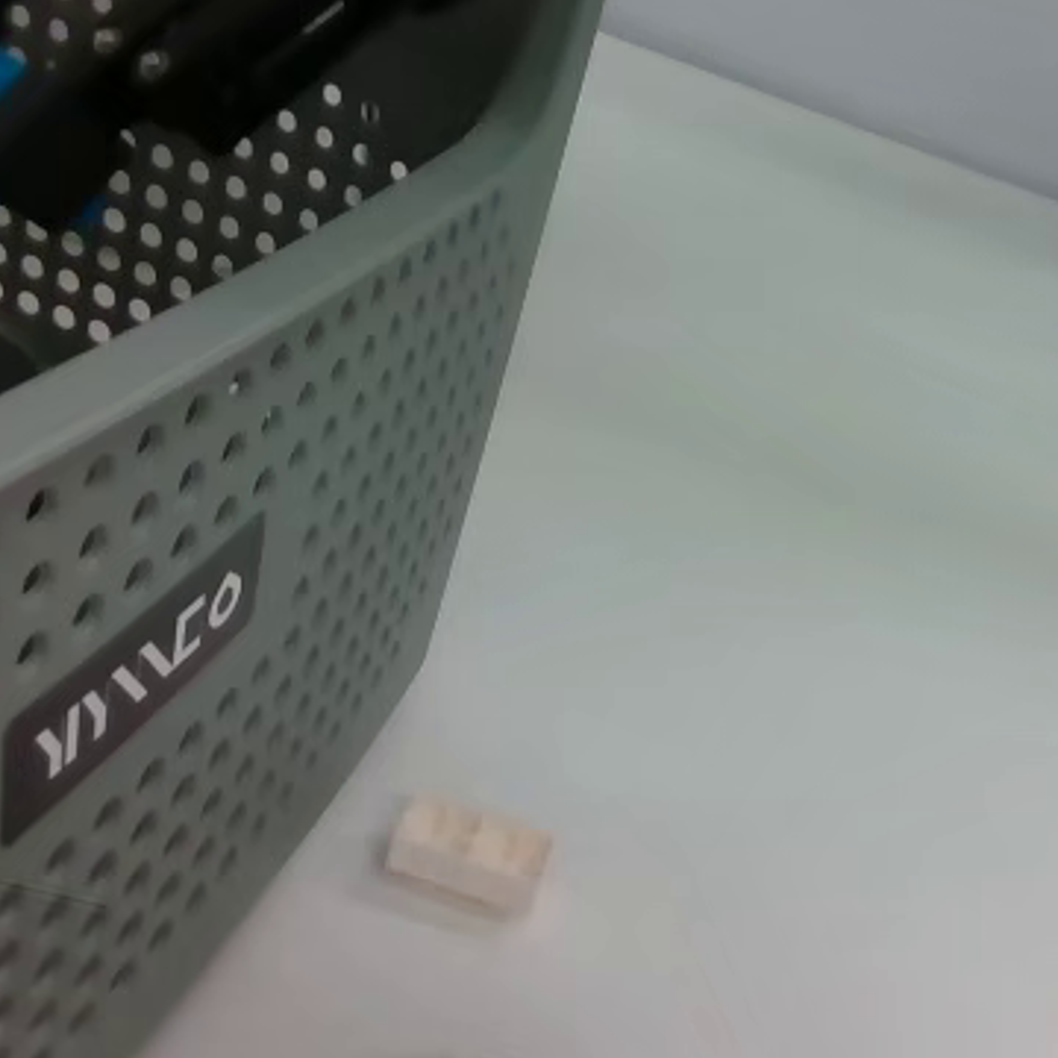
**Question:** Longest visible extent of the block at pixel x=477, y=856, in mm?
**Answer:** 30 millimeters

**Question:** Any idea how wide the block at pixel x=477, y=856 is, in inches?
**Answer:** 0.7 inches

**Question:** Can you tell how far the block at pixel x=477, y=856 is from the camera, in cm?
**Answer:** 35.9 centimeters

